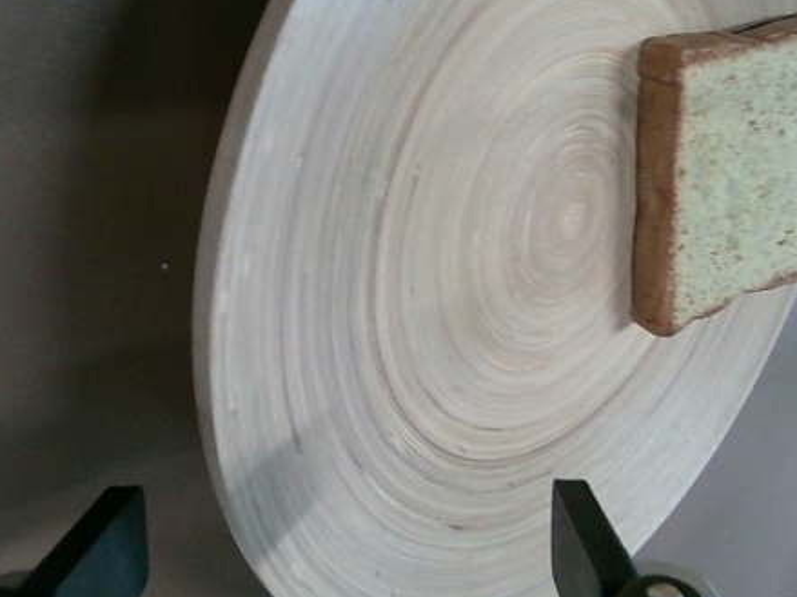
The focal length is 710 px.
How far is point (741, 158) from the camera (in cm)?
26.1
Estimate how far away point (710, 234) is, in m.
0.27
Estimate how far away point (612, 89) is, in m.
0.25
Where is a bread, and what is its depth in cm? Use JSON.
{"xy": [783, 126], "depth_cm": 26.5}
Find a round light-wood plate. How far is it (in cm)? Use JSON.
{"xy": [420, 351], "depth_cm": 21.5}
